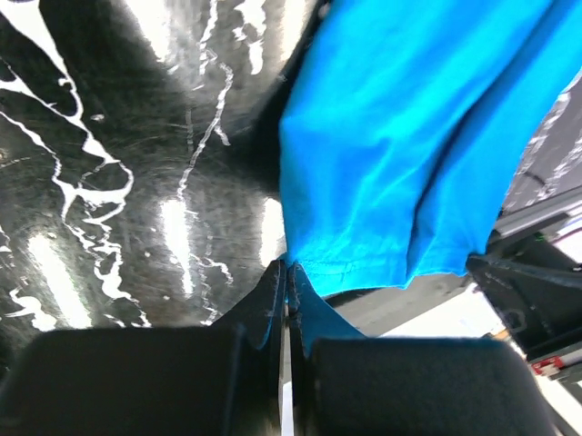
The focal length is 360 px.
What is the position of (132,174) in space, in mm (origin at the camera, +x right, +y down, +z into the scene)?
(-63, -18, 139)

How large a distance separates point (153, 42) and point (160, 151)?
40 millimetres

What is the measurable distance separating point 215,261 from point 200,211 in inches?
1.57

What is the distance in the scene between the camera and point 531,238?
46.5 cm

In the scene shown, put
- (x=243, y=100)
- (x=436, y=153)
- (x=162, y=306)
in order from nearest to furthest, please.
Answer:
1. (x=243, y=100)
2. (x=162, y=306)
3. (x=436, y=153)

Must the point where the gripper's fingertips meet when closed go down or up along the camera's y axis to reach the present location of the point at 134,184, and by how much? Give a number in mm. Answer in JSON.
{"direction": "up", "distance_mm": 34}

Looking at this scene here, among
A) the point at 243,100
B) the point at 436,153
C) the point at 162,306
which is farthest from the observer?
the point at 436,153

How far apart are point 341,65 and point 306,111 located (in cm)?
2.4

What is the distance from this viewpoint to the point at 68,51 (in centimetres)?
10.3

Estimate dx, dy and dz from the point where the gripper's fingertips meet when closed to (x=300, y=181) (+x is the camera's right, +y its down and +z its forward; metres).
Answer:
(0.006, -0.039, 0.022)

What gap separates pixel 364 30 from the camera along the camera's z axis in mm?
146

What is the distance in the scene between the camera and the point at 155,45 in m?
0.11

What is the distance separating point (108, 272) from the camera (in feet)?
0.54

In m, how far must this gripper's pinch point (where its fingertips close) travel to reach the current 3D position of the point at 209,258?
0.06

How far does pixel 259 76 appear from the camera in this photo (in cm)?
13.8

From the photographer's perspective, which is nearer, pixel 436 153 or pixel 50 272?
pixel 50 272

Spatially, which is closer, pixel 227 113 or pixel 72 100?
pixel 72 100

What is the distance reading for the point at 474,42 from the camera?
0.18 m

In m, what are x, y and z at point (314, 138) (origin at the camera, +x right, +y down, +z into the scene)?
(0.010, -0.039, 0.166)

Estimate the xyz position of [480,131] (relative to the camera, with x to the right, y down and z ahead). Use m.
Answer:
(0.121, -0.058, 0.227)

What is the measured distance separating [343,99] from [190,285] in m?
0.13

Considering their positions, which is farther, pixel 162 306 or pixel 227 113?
pixel 162 306

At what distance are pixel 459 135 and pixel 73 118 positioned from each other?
0.709 ft

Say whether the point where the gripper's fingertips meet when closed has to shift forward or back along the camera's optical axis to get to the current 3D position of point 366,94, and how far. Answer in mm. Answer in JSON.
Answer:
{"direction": "forward", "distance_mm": 21}

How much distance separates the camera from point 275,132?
160 mm

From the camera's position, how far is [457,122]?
225 mm

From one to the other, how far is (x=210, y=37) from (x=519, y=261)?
483mm
